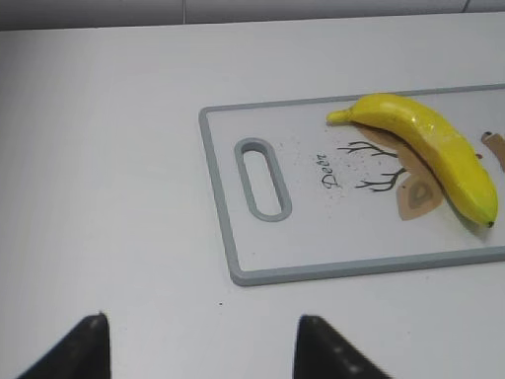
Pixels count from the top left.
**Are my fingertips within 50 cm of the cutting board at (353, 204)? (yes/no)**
yes

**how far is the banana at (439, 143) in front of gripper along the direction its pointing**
The banana at (439, 143) is 34.9 cm ahead.

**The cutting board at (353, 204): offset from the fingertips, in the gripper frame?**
Move 14.2 cm right, 6.7 cm down and 31.9 cm forward.

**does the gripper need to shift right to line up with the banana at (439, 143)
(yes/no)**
yes

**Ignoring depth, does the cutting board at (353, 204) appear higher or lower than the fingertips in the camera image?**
In the camera image, the cutting board at (353, 204) appears higher than the fingertips.

